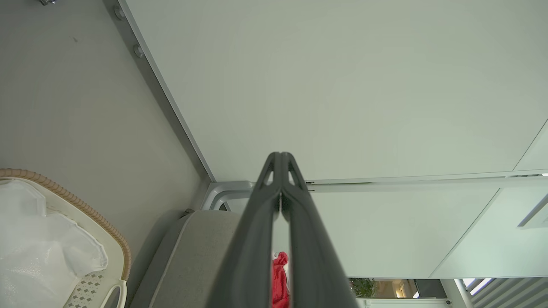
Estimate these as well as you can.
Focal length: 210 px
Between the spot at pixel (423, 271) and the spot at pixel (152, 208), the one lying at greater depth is the spot at pixel (423, 271).
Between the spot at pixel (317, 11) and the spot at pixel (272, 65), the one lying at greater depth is the spot at pixel (272, 65).
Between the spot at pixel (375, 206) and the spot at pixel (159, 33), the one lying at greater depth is the spot at pixel (375, 206).
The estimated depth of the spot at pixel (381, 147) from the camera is 752 mm.
